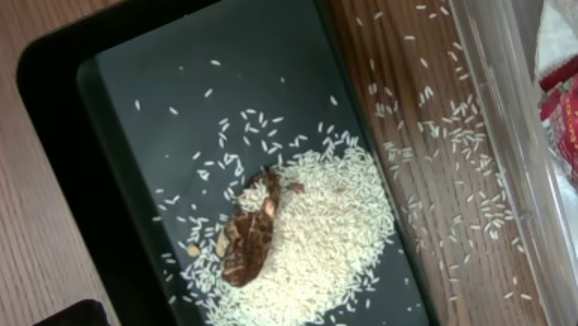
what depth is point column 367, row 173 at
Tell me briefly.

The depth is 30.0 centimeters.

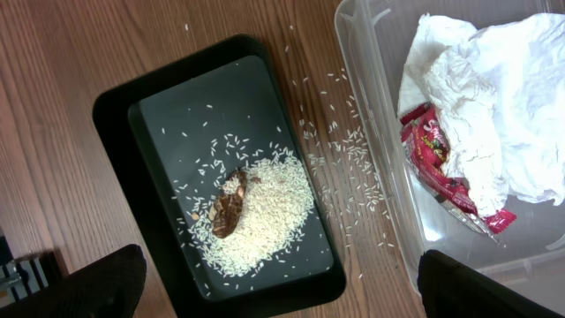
what depth is point column 449, row 198 at
Tell me briefly.

The depth is 26.0 centimeters.

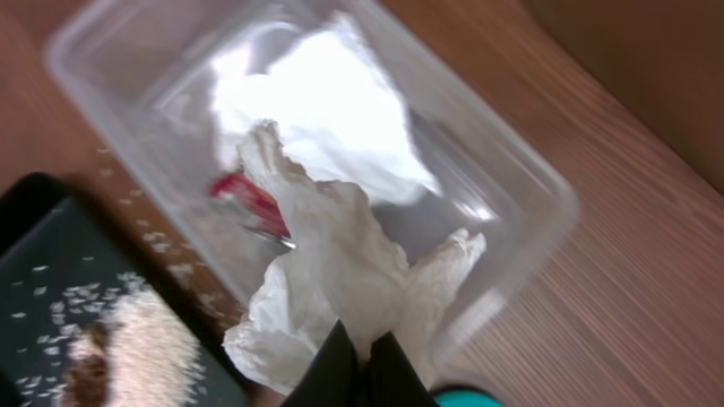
what depth is point column 652, row 296 at
Tell me briefly.

The depth is 30.3 centimeters.

